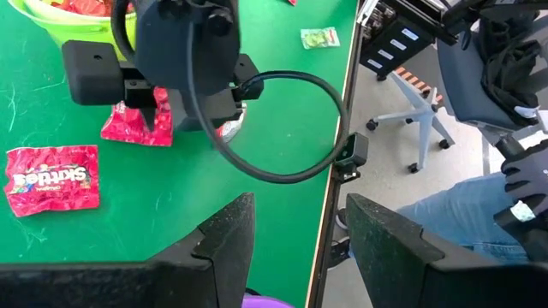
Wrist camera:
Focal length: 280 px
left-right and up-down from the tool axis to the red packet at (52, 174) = Left by 246 mm, down by 60 mm
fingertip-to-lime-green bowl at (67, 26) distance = 283 mm
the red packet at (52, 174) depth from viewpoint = 289 mm
